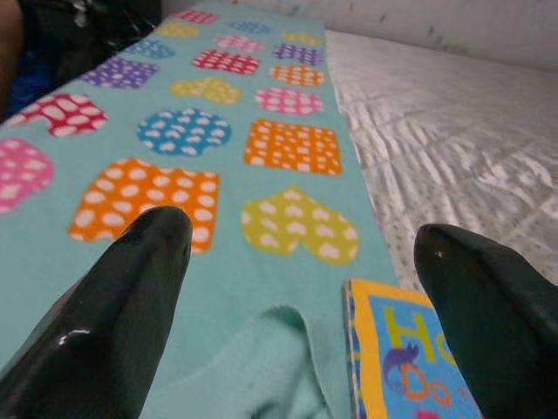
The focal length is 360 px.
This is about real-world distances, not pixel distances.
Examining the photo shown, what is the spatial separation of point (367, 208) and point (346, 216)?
36 mm

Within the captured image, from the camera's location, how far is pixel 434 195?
0.48 m

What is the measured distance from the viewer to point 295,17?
125.4 cm

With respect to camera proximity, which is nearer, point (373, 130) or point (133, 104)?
point (133, 104)

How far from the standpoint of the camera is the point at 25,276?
276mm

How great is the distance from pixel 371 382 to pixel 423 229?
7.31 inches

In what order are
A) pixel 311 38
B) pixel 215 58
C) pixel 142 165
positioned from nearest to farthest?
1. pixel 142 165
2. pixel 215 58
3. pixel 311 38

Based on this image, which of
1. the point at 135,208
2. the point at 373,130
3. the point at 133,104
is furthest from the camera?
the point at 373,130

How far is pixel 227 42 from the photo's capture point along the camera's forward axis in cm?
87.3

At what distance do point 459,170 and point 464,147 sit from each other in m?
0.10

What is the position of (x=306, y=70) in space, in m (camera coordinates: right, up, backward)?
(0.055, 0.313, -0.809)

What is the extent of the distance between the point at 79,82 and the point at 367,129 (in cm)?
48.1

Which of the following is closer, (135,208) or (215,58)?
(135,208)

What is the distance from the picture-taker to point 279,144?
0.51 m

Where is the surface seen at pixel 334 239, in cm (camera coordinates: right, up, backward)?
(5.4, -3.4, -36.9)

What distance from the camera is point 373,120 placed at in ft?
2.14

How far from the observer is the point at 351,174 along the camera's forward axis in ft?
1.58

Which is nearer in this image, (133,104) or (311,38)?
(133,104)

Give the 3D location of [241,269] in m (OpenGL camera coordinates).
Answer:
(-0.036, -0.056, -0.317)

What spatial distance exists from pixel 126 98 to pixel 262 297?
42.3 cm

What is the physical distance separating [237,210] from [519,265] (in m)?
0.33

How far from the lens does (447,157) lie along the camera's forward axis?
1.911 feet

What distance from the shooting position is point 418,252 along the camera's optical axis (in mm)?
102
